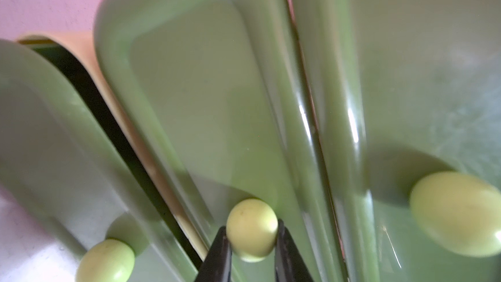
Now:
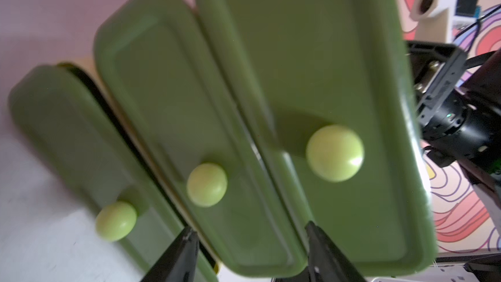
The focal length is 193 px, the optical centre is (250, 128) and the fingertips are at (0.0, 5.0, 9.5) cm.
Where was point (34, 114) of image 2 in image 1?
out of view
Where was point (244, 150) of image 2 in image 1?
[309, 189]
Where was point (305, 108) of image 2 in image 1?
[420, 143]
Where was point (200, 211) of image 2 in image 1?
[236, 262]
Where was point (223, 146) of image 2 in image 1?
[279, 181]
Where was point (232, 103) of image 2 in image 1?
[308, 127]
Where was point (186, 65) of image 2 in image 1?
[250, 68]
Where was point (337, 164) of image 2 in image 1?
[477, 236]
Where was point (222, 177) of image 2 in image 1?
[272, 220]
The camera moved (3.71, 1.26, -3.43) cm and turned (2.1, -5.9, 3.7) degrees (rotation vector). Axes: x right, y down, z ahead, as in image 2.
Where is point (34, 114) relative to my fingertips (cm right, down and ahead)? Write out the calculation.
Same point in image 1: out of view, so can't triangulate
Estimated depth ≈ 11.7 cm
Right of the camera = (x - centre x) · depth / focal length = (34 - 250) · 11.7 / 193 = -13.1 cm
Down from the camera = (y - centre y) · depth / focal length = (114 - 128) · 11.7 / 193 = -0.8 cm
From the fingertips = (right, down, depth) - fingertips = (-13.1, -0.8, 11.7) - (0.0, 5.0, 9.5) = (-13.1, -5.8, 2.2) cm
Between the fingers? no
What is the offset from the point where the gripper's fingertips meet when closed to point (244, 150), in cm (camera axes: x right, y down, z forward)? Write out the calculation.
Same point in image 1: (309, 189)
Lens distortion: small
With the camera's turn undone = (309, 189) rotated by (-2.1, 5.9, -3.7) degrees = (337, 195)
Disparity in x = 337 - 244 = 93 px
Pixels from centre = 337 - 250 = 87 px
Depth = (focal length · move right - pixels from centre · move ahead) / disparity = (193 · 3.71 - 87 · (-3.43)) / 93 = (716.03 - (-298.41)) / 93 = 1014.44 / 93 = 10.9 cm
Right of the camera = (x - centre x) · depth / focal length = (244 - 250) · 10.9 / 193 = -0.3 cm
Down from the camera = (y - centre y) · depth / focal length = (150 - 128) · 10.9 / 193 = 1.2 cm
From the fingertips = (right, down, depth) - fingertips = (-0.3, 1.2, 10.9) - (0.0, 5.0, 9.5) = (-0.3, -3.8, 1.4) cm
Between the fingers? no
